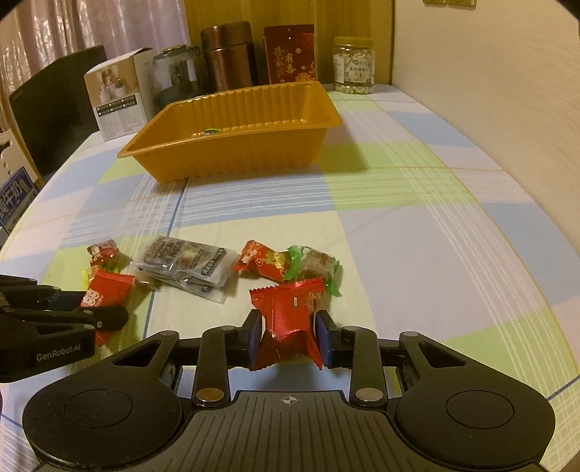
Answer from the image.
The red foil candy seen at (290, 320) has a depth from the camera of 0.131 m.
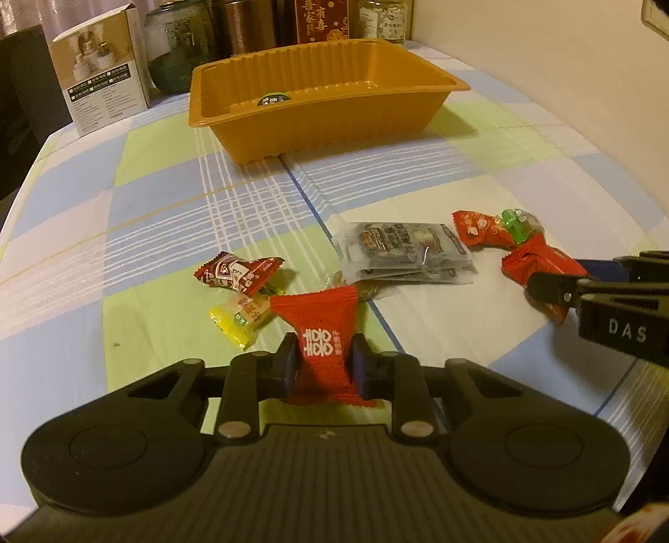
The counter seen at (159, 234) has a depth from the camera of 0.225 m.
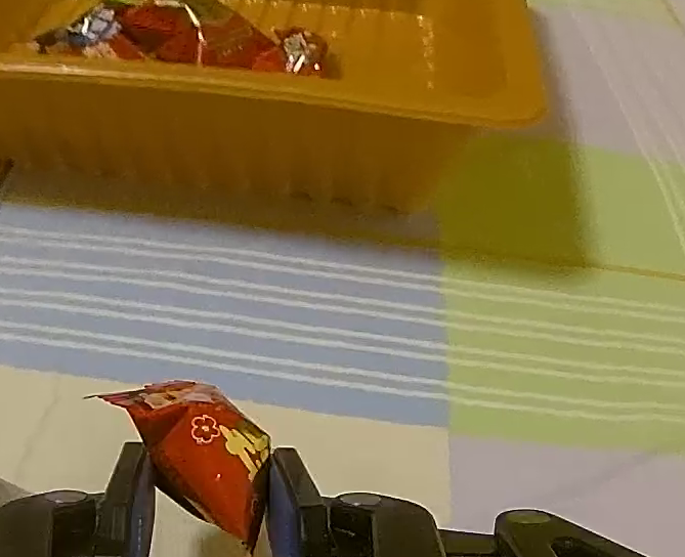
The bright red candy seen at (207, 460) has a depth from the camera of 0.130 m.
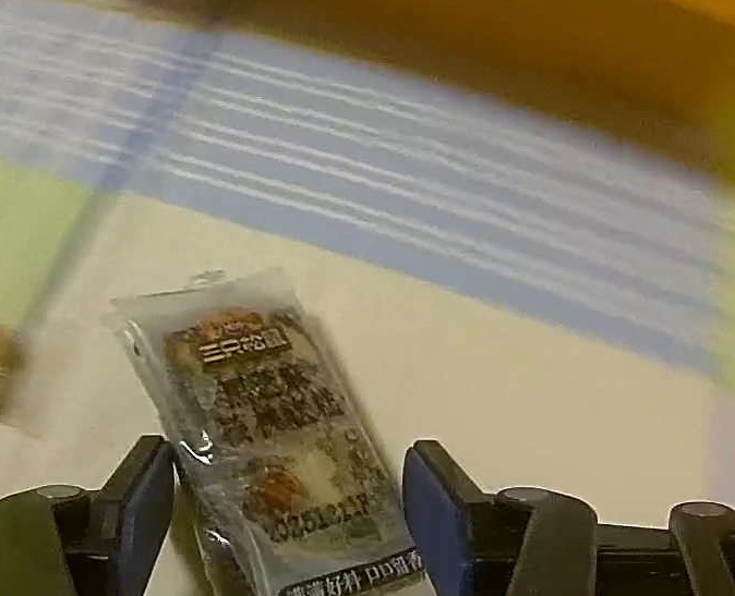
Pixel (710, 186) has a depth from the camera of 0.226 m.
